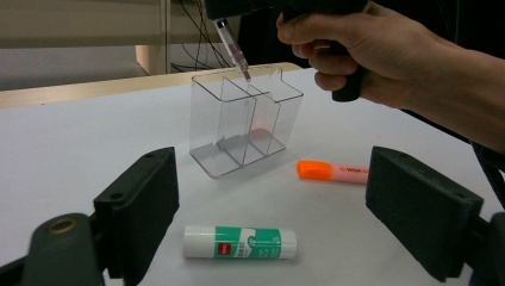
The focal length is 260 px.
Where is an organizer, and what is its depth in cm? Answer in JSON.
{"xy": [244, 111], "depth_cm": 26.5}
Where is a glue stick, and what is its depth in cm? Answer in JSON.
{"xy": [211, 241], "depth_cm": 21.1}
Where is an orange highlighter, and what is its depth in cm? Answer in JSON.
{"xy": [315, 169], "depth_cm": 32.5}
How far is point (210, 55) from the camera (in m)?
2.000
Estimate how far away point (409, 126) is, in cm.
50.4
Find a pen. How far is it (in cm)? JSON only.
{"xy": [234, 50], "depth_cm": 23.7}
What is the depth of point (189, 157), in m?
0.324
